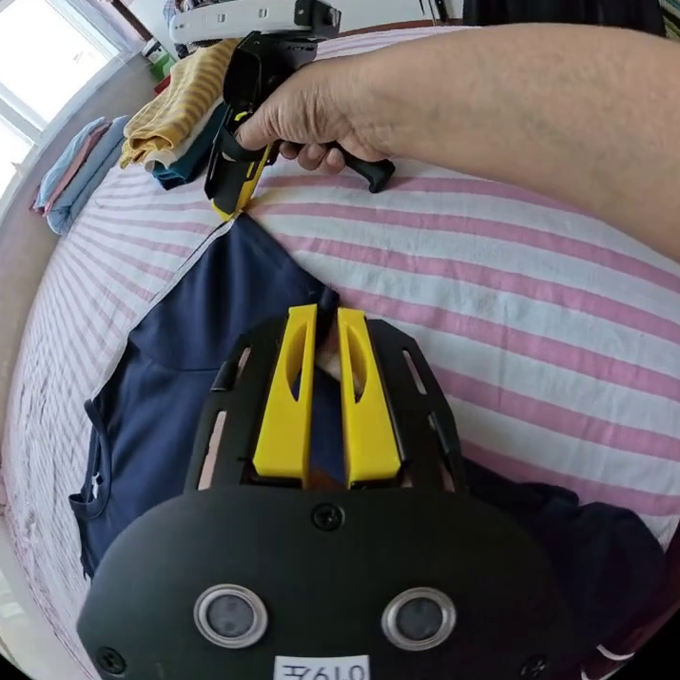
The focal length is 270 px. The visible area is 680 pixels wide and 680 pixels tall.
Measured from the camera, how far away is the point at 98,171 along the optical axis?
89.7cm

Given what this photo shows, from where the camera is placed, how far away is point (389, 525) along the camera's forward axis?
50mm

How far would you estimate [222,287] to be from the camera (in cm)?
24.4

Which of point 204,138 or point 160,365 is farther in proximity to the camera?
point 204,138

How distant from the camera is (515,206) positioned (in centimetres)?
17.3

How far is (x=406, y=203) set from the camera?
0.679 feet

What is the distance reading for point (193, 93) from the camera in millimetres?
323

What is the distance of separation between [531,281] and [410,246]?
0.318ft

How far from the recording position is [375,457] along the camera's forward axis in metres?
0.069

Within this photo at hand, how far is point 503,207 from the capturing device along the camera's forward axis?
6.96 inches

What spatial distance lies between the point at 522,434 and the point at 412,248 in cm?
15.7

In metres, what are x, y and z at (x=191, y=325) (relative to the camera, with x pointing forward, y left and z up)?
(0.244, 0.149, 0.012)

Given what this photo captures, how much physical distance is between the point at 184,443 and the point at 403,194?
0.294m

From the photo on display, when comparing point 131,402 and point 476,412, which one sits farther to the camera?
point 131,402

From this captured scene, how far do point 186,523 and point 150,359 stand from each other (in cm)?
27.0

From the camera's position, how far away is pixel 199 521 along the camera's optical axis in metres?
0.046

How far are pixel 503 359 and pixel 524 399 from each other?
0.099 feet

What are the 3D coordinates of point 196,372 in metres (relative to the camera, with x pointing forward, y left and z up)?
(0.227, 0.132, -0.033)

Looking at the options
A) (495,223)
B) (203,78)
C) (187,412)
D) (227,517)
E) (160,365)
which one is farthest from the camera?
(203,78)

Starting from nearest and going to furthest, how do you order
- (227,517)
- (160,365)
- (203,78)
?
(227,517)
(160,365)
(203,78)

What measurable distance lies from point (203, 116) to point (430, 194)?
494 millimetres

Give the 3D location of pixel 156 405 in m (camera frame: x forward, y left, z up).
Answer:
(0.233, 0.187, -0.073)
